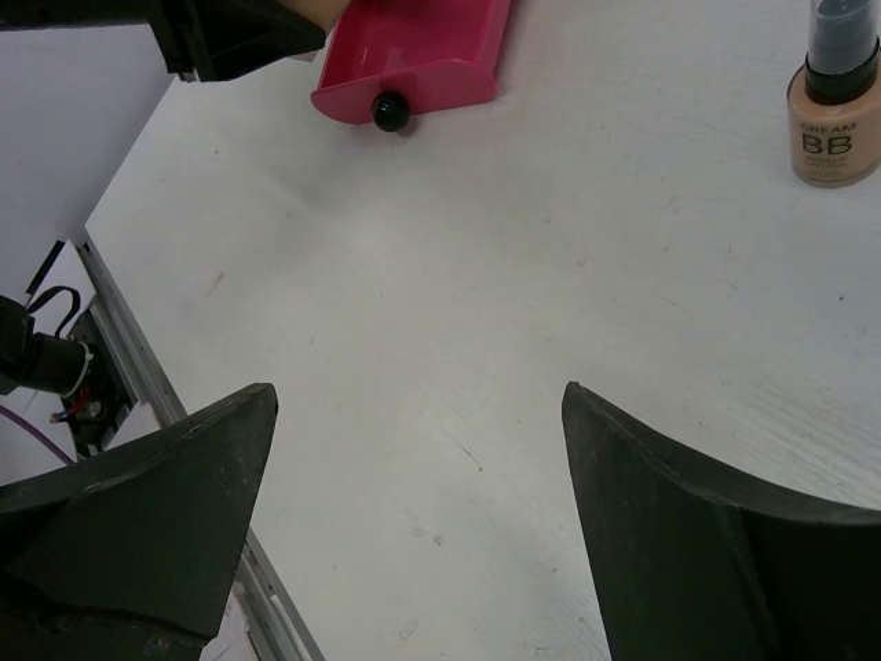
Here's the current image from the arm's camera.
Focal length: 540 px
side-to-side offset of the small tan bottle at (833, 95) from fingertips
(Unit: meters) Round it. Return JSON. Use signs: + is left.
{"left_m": -0.16}
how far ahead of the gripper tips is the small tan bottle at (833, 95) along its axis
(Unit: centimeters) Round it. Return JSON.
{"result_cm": 13}
